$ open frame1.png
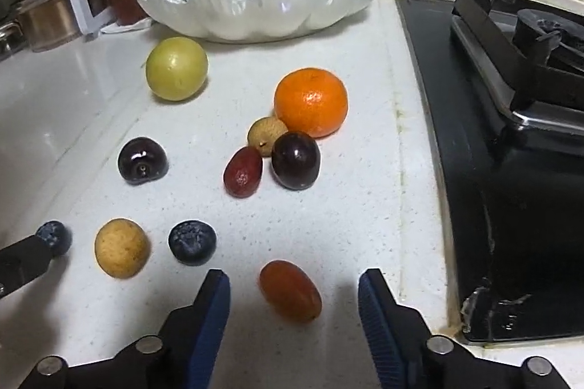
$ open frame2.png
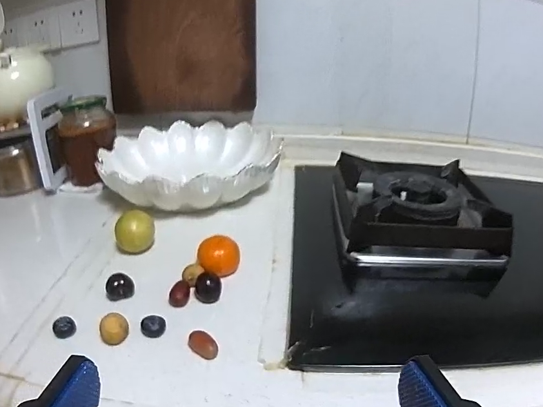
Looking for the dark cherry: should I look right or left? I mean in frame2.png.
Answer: left
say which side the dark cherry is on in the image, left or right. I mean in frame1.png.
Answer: left
